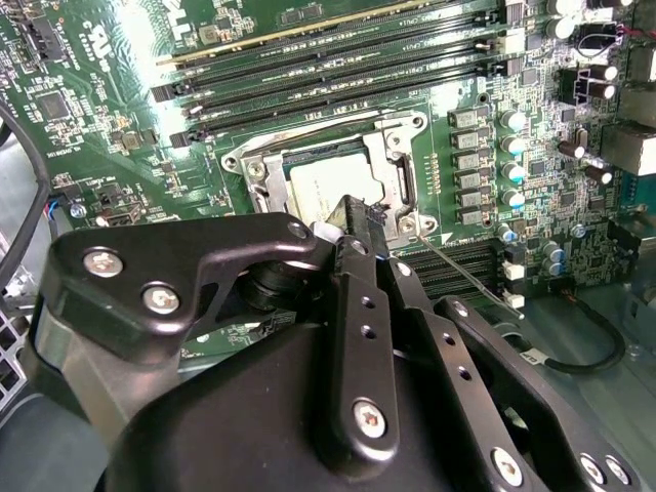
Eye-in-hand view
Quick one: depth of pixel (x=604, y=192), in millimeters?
214

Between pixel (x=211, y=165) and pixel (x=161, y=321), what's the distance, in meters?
0.149

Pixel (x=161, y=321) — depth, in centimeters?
6.8

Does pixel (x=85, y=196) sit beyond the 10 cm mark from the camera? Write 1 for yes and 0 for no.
1

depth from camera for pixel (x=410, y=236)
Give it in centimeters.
22.2

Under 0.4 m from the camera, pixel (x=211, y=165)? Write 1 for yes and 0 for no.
1

